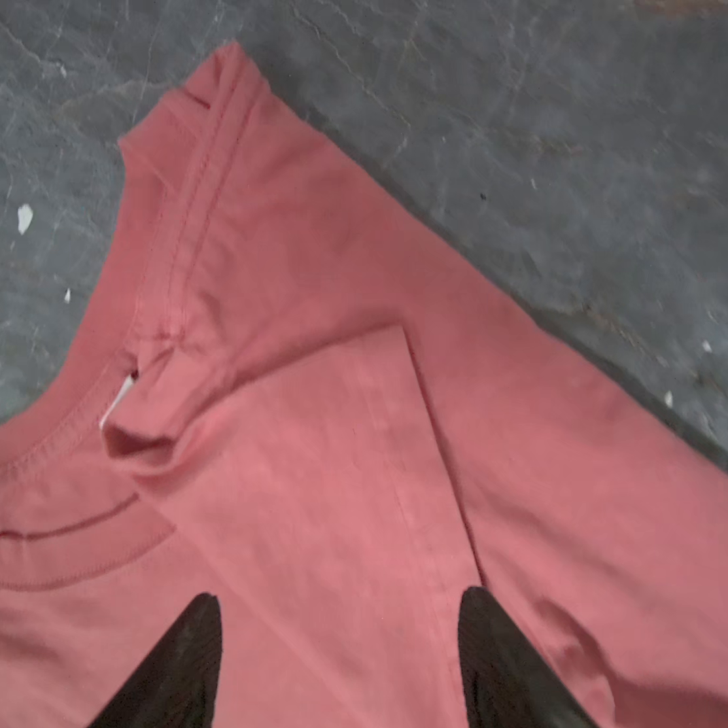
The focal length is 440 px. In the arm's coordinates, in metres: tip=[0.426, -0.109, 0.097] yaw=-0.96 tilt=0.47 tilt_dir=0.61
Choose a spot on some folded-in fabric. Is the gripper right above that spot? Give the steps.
Folded-in fabric: pixel (326, 442)
Spot straight below the gripper: (336, 512)
Offset right in the image ≈ -0.004 m
Offset up in the image ≈ 0.027 m
Image right, in the arm's axes = (cos(yaw), sin(yaw)) = (cos(-0.96), sin(-0.96)) = (0.574, -0.819)
Image up, in the arm's axes = (-sin(yaw), cos(yaw)) = (0.819, 0.574)
Move = offset right × image right + offset up × image up = -0.004 × (0.574, -0.819) + 0.027 × (0.819, 0.574) = (0.020, 0.019) m
Goal = tip + move = (0.426, -0.109) + (0.020, 0.019) = (0.446, -0.090) m
Length of the move = √(0.020² + 0.019²) = 0.028 m
Lined up (within 0.02 m)? 0.028 ≥ 0.02, so no
